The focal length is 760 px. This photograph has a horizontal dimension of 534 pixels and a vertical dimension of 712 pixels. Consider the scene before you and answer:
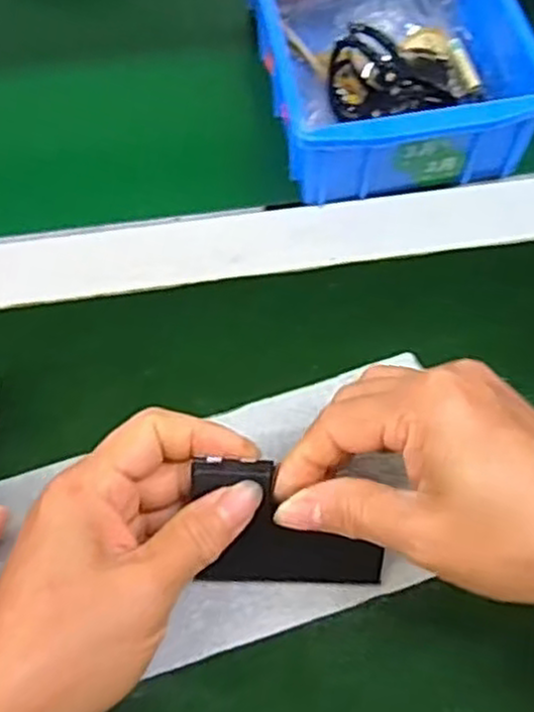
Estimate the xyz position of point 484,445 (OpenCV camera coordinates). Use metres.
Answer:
(0.067, 0.027, 0.231)

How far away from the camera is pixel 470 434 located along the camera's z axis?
23.3 centimetres

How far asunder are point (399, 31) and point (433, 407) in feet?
0.992

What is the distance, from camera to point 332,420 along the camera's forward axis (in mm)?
265

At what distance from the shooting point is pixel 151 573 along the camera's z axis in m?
0.256

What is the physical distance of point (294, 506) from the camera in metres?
0.269

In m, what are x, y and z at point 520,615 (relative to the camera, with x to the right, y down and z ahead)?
(0.100, 0.101, 0.299)

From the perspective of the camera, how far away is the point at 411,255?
38.5cm

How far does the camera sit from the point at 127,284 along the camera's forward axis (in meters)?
0.385

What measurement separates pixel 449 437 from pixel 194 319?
17.7 centimetres

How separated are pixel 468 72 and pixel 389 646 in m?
0.307

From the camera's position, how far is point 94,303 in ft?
1.256

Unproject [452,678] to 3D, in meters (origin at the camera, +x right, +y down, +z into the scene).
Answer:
(0.073, 0.124, 0.298)

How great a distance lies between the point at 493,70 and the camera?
1.383 ft

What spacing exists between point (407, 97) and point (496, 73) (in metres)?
0.076

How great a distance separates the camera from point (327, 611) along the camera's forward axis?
1.029ft
